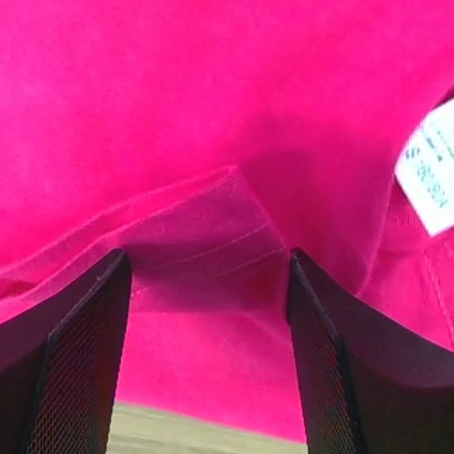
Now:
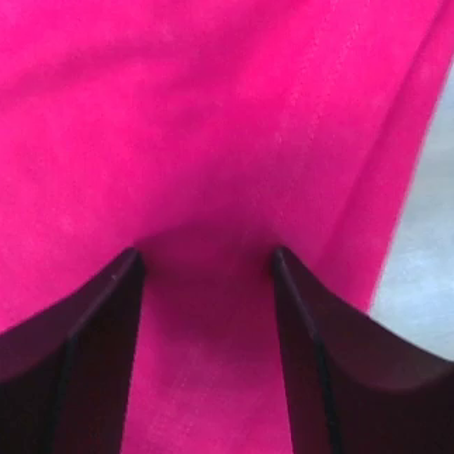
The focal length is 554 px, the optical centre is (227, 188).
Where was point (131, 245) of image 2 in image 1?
moved
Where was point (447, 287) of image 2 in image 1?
out of view
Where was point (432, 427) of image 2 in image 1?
on the gripper
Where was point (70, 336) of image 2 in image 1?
on the gripper
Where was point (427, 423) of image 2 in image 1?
on the gripper
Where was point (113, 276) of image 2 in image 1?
on the gripper
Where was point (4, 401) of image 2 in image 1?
on the gripper
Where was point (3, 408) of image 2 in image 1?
on the gripper
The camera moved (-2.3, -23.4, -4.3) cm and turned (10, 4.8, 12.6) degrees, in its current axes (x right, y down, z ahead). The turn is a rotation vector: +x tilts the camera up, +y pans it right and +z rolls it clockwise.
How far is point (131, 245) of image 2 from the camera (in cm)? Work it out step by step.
Same point in image 1: it moved, so can't triangulate
Depth ≈ 15.2 cm
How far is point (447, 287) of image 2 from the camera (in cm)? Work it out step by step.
Same point in image 1: out of view, so can't triangulate
Depth ≈ 15.5 cm
